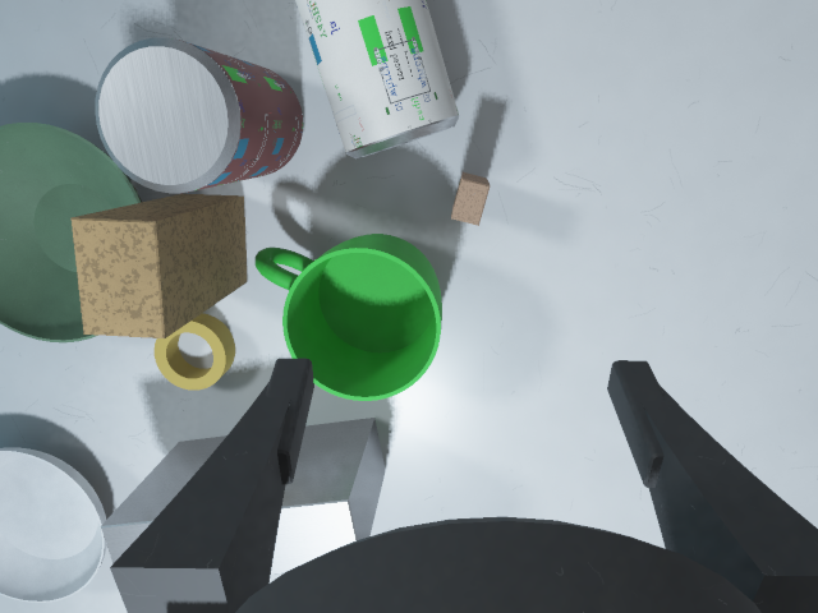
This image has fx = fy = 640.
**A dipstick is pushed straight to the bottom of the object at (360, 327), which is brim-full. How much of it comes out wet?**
~0.067 m

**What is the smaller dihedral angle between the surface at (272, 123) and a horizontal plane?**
~90°

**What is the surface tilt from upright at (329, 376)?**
~1°

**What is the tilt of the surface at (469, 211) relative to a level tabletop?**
~0°

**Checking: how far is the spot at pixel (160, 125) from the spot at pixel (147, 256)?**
~0.059 m

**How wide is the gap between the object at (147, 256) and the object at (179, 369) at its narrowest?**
~0.023 m

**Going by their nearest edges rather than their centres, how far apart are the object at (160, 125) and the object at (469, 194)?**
~0.100 m

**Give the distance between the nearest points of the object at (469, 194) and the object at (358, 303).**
~0.031 m

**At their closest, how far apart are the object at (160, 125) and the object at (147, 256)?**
~0.013 m

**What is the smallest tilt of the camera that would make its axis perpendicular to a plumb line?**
~74°

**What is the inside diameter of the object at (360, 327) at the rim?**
~0.082 m

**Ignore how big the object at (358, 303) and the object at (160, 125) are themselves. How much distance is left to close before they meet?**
~0.040 m

